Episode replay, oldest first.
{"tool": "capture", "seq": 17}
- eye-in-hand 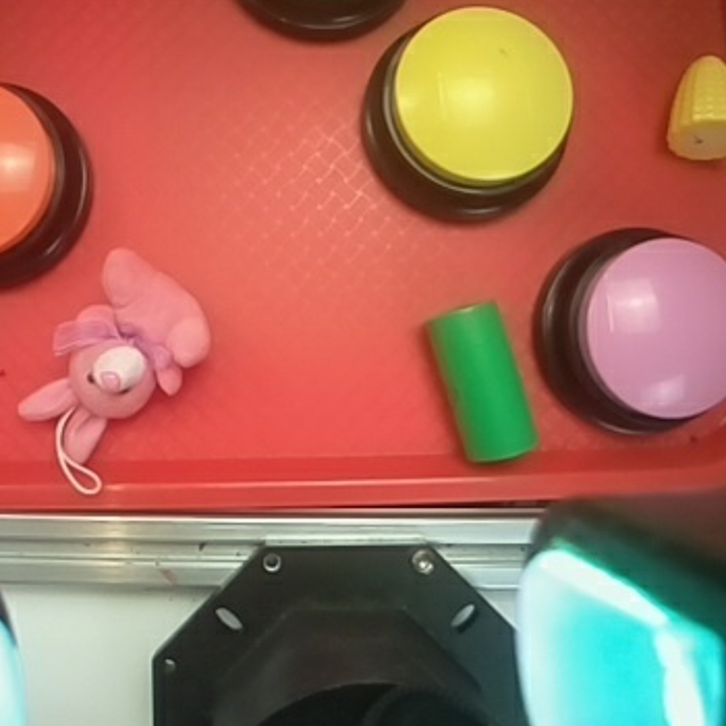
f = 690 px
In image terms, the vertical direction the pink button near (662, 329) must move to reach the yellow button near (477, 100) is up.
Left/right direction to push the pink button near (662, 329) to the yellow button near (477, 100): left.
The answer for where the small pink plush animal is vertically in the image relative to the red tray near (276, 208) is down.
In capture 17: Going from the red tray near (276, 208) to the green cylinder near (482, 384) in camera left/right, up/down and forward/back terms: 3 inches right, 3 inches down and 1 inch back.
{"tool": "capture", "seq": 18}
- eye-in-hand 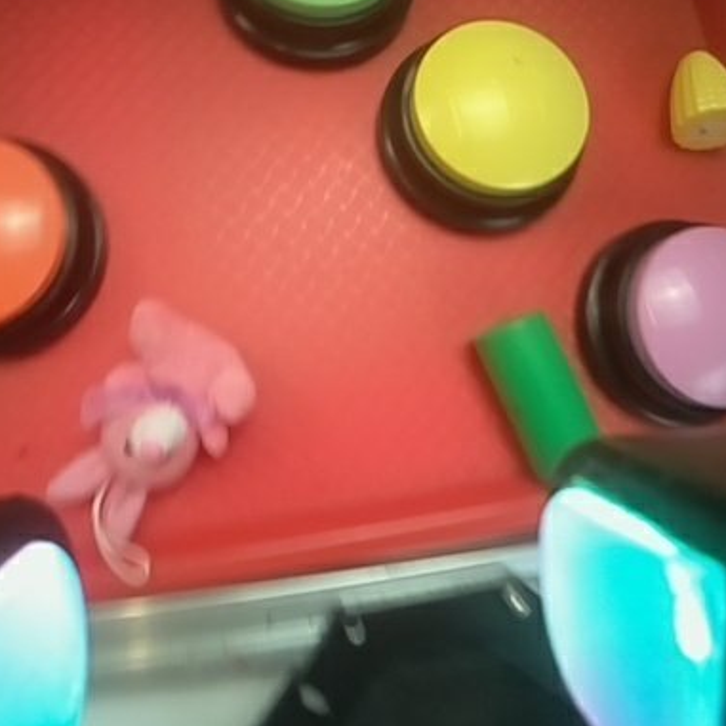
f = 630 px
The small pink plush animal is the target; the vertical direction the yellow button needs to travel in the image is down.
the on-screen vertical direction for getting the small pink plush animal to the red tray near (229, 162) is up
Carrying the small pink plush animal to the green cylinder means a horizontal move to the right in the frame.
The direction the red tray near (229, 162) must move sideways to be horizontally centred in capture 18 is right.
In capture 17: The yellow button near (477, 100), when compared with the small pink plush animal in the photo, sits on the right.
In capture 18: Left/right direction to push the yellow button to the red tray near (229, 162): left.
